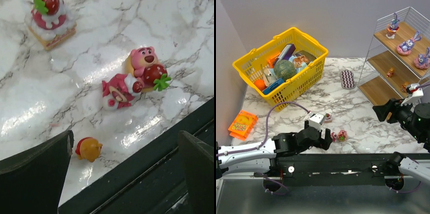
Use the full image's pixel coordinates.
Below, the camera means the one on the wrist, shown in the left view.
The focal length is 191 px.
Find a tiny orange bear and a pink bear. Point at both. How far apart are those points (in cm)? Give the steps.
Tiny orange bear: at (89, 149), depth ≈ 21.1 cm
Pink bear: at (146, 68), depth ≈ 24.2 cm
Gap across the image ≈ 11.6 cm
Depth gap = 24.2 - 21.1 = 3.1 cm
Straight-line distance = sqrt(gap across the image^2 + depth gap^2) = sqrt(11.6^2 + 3.1^2) = 12.0 cm
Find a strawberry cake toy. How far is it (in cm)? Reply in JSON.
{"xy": [50, 17], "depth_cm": 19.9}
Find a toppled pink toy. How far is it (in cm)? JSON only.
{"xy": [117, 93], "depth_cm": 22.6}
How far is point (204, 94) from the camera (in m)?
0.320
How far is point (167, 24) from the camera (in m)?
0.307
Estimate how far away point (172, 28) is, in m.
0.309
